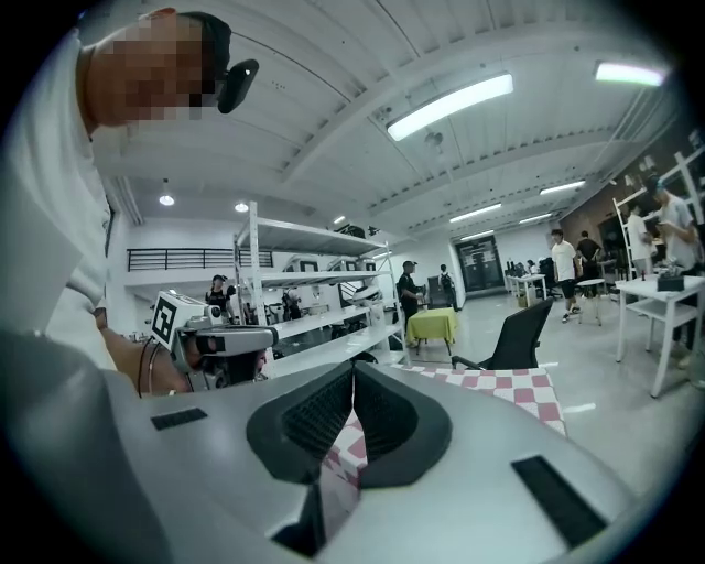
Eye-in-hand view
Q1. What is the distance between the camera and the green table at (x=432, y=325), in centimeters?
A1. 236.5 centimeters

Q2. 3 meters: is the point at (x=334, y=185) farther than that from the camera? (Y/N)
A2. N

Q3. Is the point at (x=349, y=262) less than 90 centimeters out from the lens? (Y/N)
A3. N

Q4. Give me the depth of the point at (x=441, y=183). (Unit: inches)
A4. 94.8 inches

